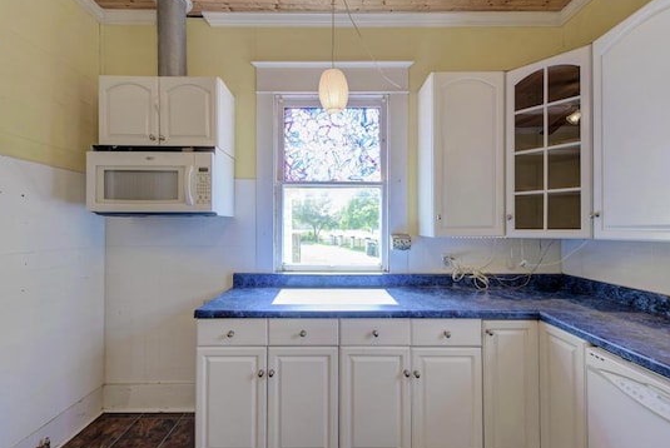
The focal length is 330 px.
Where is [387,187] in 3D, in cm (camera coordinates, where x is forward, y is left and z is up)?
(232, -37, 26)

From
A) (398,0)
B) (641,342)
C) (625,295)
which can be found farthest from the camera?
(398,0)

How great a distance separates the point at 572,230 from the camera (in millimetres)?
1791

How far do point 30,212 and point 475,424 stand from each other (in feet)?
8.34

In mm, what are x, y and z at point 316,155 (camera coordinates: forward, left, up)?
(2350, 139, 490)

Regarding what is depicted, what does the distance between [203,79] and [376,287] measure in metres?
1.71

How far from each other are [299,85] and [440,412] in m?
2.15

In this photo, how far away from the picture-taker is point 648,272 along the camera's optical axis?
170cm

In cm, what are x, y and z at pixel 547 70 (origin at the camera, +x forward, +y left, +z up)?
(186, -119, 86)

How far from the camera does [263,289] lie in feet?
7.20

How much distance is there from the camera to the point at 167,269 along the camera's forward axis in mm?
2263

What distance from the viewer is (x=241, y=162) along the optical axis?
230 cm

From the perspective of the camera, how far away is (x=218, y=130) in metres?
1.95

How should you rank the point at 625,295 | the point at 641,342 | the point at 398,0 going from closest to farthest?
the point at 641,342, the point at 625,295, the point at 398,0

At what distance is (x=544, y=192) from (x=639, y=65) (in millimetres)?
699

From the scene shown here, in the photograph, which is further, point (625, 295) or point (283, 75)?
point (283, 75)

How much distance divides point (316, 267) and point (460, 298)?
3.17ft

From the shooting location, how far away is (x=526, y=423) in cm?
167

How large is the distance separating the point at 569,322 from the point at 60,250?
106 inches

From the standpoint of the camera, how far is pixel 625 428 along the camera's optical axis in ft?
3.97

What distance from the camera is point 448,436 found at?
1662 millimetres

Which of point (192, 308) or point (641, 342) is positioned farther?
point (192, 308)
